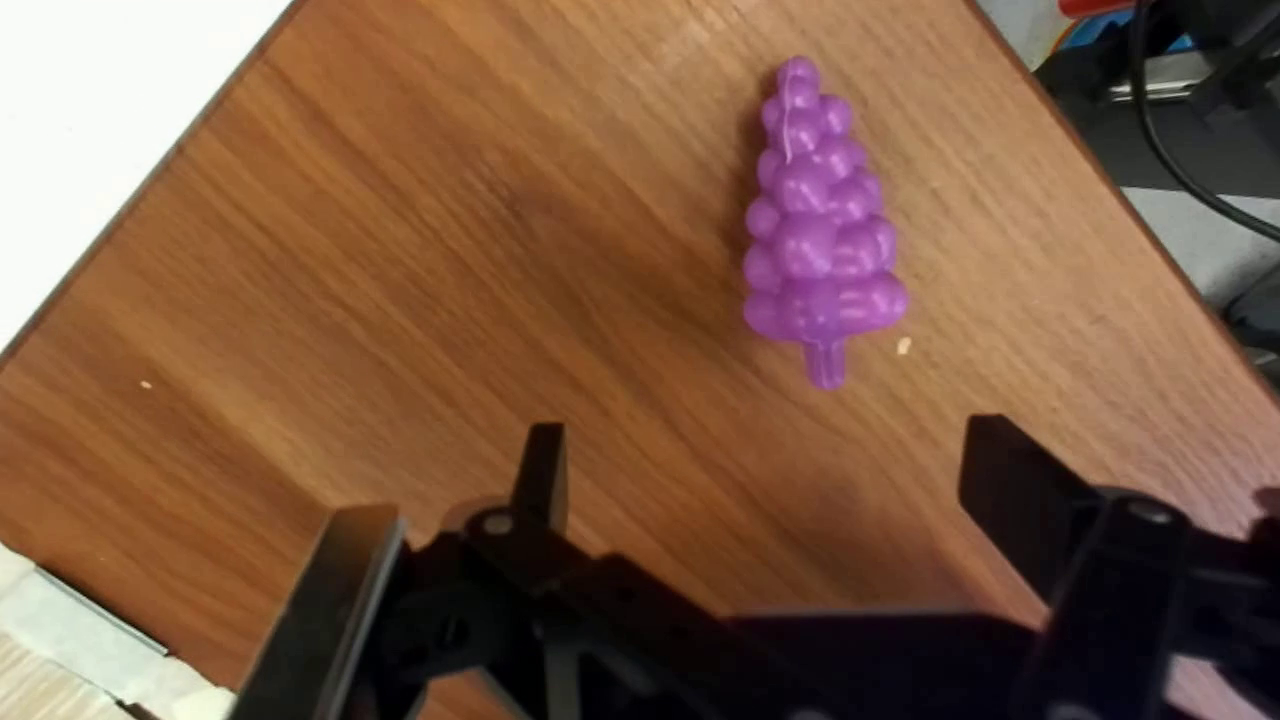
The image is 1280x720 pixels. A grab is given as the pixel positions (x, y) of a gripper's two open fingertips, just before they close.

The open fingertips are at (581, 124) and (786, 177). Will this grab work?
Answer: No

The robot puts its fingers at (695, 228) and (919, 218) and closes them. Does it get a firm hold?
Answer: Yes

